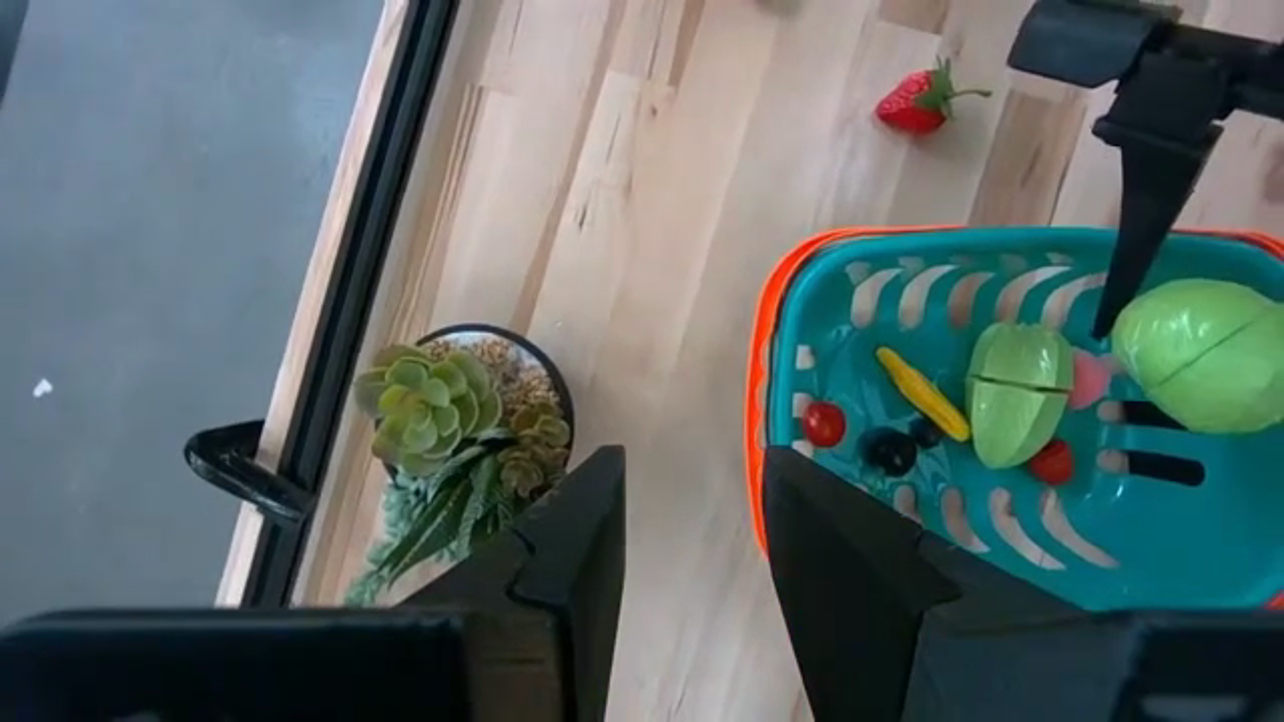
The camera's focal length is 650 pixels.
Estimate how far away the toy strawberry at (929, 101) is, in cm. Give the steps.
Real span ~ 3.1 cm
Edge pixels: (910, 74), (944, 122)
Span in pixels = sqrt((944 - 910)**2 + (122 - 74)**2) = 59 px
Distance = focal length * real span / span in pixels = 650 * 3.1 / 59 = 34.2 cm
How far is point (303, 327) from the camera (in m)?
0.38
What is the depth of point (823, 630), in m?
0.08
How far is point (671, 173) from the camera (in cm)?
37.6
